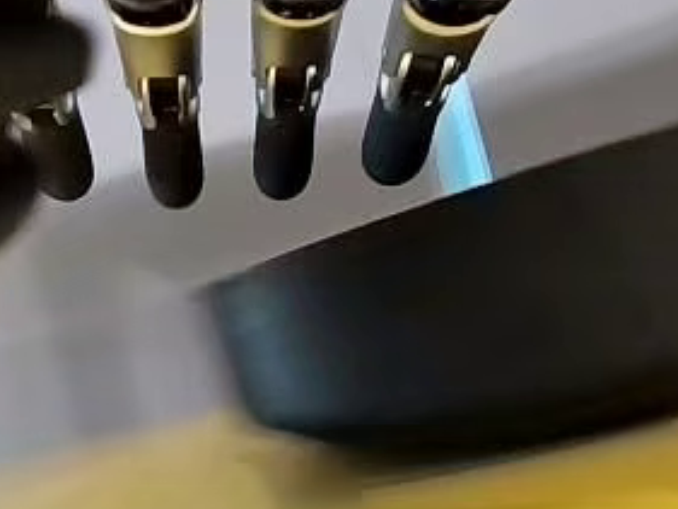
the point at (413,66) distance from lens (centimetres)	15.3
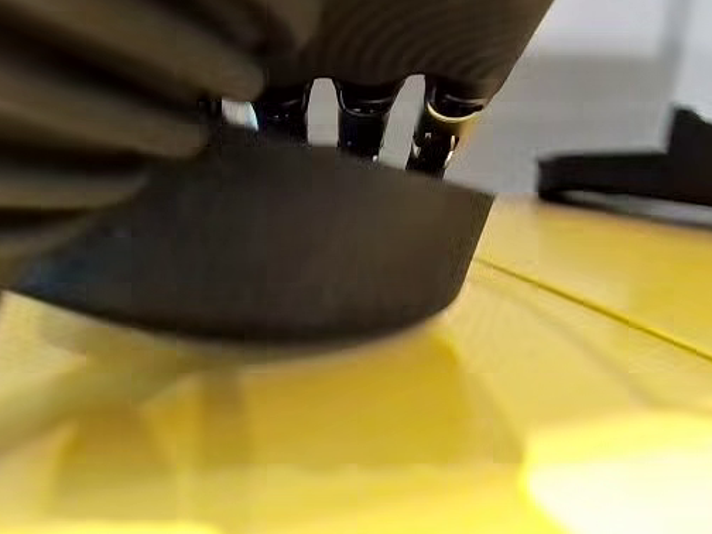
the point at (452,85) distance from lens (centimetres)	10.2
